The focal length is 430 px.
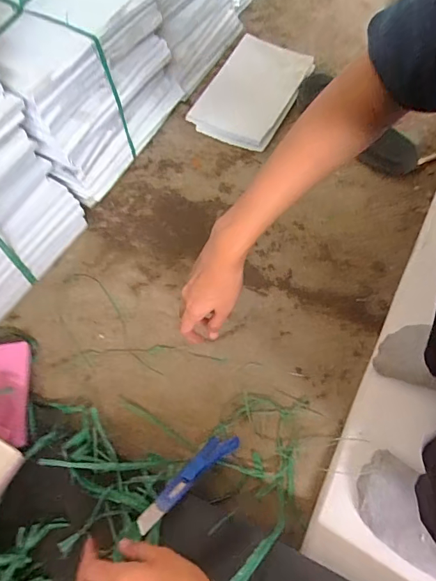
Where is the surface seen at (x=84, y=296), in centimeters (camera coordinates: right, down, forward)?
(-19.8, 1.2, 65.4)

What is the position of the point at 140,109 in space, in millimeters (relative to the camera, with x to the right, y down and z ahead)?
(-130, -309, 760)

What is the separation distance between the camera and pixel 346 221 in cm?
72.2

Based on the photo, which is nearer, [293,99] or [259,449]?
[259,449]

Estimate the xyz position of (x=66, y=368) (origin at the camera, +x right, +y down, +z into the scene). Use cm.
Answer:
(-20.9, 11.1, 60.3)

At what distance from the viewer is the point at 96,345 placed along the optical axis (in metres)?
0.615

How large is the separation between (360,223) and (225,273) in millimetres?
396

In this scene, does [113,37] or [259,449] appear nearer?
[259,449]

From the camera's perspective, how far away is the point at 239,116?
2.638ft

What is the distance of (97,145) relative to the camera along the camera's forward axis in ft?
2.211

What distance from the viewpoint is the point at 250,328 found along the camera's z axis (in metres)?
0.625

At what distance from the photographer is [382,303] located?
0.638 meters

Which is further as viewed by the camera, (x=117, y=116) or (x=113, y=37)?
(x=117, y=116)

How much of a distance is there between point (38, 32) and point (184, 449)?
58.5cm

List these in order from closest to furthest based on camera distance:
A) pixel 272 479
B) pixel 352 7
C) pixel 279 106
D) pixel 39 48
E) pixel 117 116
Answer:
1. pixel 272 479
2. pixel 39 48
3. pixel 117 116
4. pixel 279 106
5. pixel 352 7

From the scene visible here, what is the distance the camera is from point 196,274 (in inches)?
17.47

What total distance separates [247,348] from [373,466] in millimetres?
226

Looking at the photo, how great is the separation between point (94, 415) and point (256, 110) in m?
0.612

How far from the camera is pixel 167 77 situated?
78.3 centimetres

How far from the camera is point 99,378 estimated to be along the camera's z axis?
59.7cm

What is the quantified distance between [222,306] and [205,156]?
439mm

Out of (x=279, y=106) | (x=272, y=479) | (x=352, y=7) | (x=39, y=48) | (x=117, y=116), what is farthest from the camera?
(x=352, y=7)

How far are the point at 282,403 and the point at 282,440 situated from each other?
0.048 meters
